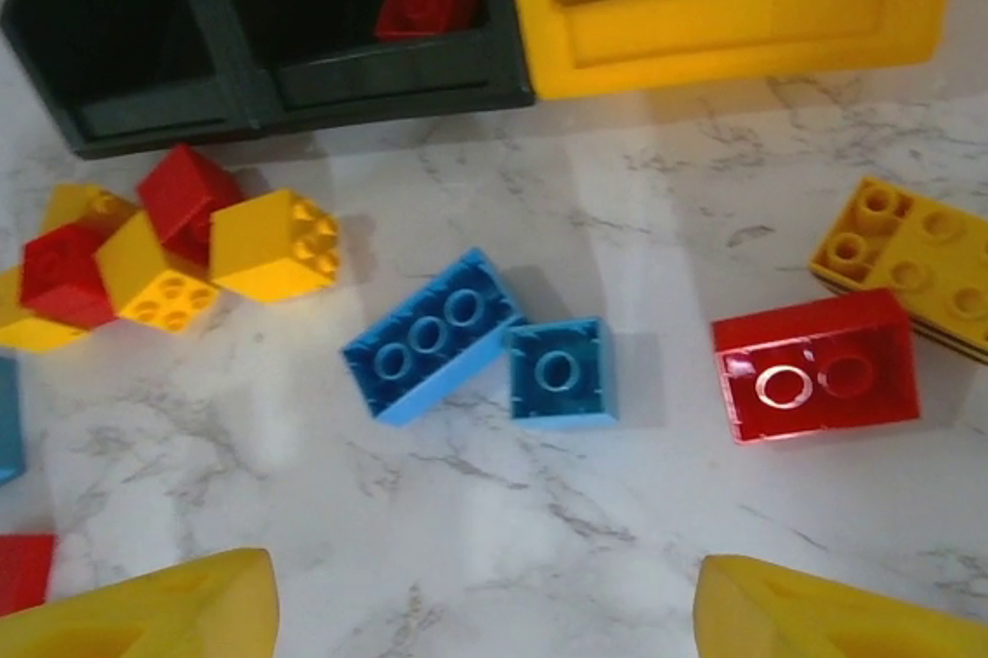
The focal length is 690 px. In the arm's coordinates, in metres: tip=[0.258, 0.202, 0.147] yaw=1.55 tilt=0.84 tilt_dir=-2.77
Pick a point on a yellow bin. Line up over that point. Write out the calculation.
Yellow bin: at (744, 33)
Spot straight below the gripper: (659, 570)
Error right in the picture ≈ 0.045 m
Error up in the picture ≈ 0.155 m
Picture right, in the arm's axes = (cos(yaw), sin(yaw)) = (cos(1.55), sin(1.55)) = (0.021, 1.000)
Picture up, in the arm's axes = (-sin(yaw), cos(yaw)) = (-1.000, 0.021)
Move = error right × picture right + error up × picture up = 0.045 × (0.021, 1.000) + 0.155 × (-1.000, 0.021) = (-0.154, 0.048) m
Goal = tip + move = (0.258, 0.202) + (-0.154, 0.048) = (0.104, 0.250) m
Distance to move = √((-0.154)² + 0.048²) = 0.161 m
Lined up to begin with (within 0.02 m)? 0.161 ≥ 0.02, so no
